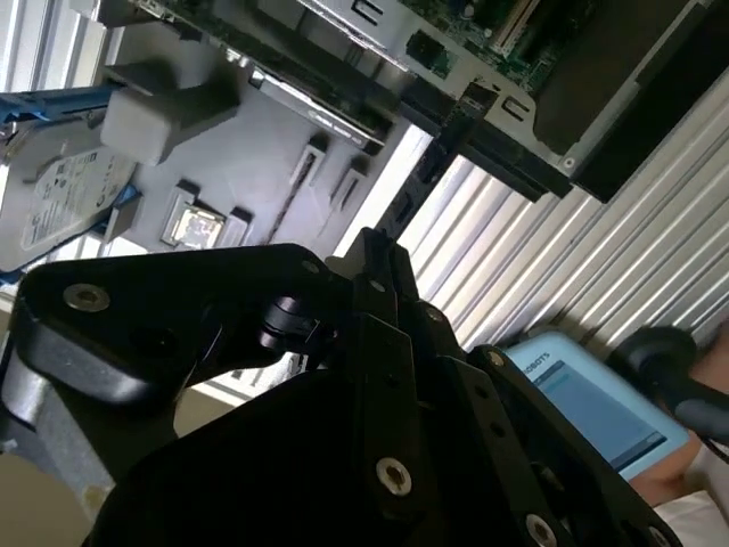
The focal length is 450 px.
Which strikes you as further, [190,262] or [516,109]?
[516,109]

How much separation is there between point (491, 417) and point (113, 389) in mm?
62

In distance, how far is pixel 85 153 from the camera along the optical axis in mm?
272

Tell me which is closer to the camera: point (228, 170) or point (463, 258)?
point (228, 170)

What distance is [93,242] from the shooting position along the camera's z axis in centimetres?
39.5

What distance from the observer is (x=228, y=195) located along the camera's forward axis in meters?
0.37

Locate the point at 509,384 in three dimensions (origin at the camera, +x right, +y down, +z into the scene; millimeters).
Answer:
(34, 26, 103)

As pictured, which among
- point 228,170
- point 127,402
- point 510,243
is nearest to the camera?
point 127,402

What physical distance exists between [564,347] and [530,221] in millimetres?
117

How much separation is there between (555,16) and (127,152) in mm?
279

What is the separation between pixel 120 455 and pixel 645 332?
479 millimetres

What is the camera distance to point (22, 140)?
21.5 cm

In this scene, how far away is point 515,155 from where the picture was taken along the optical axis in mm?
207

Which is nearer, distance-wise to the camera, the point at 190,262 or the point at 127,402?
the point at 127,402

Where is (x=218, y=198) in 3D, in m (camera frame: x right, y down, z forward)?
(-0.119, -0.061, 0.368)

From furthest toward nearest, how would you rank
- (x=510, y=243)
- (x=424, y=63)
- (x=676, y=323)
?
(x=676, y=323), (x=510, y=243), (x=424, y=63)

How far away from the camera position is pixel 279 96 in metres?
0.27

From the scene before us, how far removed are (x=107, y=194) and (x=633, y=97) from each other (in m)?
0.33

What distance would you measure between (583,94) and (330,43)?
0.603 ft

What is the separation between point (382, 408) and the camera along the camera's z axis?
2.84 inches

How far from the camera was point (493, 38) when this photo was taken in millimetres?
303

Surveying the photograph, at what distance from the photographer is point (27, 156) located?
223mm

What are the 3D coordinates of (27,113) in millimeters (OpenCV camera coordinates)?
(-159, -76, 211)
